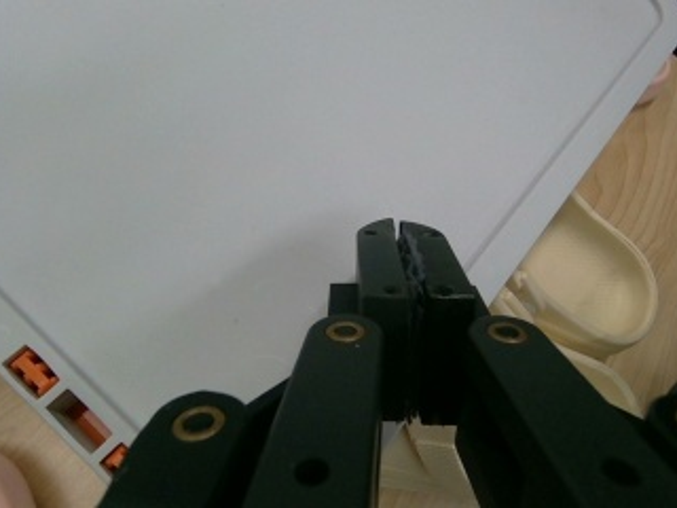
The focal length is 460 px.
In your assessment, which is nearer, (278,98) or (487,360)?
(487,360)

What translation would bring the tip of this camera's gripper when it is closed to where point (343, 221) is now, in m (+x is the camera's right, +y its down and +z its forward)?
(-0.012, -0.016, 0.019)

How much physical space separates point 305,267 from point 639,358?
29.2 centimetres

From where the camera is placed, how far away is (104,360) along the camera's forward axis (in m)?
0.107

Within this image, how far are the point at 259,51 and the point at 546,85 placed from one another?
0.100m

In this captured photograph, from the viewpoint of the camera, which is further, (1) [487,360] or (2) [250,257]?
(2) [250,257]

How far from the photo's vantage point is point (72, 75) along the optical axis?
129 mm

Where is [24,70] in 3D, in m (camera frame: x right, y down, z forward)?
(-0.086, -0.050, 0.126)

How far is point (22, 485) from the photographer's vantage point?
0.210 meters

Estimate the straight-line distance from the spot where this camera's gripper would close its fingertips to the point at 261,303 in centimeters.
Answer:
3.5

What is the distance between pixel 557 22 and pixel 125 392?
0.625 feet

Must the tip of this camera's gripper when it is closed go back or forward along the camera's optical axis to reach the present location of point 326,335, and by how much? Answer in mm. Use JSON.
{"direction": "back", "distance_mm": 39}

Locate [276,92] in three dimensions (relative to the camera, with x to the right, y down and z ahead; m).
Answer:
(-0.019, -0.049, 0.140)

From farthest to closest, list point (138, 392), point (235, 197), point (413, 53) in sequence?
point (413, 53), point (235, 197), point (138, 392)

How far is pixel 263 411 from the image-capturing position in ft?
0.216

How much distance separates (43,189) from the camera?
0.117 metres

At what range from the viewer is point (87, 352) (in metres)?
0.107

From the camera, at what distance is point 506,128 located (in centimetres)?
15.1

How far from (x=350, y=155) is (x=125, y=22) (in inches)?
3.05

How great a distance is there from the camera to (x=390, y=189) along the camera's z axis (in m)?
0.137

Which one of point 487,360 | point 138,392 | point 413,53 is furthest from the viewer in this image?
point 413,53

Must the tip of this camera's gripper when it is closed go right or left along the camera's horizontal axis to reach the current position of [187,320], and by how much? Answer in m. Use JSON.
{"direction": "left", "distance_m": 0.051}

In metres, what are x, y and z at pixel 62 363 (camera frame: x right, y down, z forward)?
(-0.061, 0.024, 0.103)

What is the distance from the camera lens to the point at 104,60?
0.132m

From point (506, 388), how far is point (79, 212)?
0.109 metres

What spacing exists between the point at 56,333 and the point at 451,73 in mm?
140
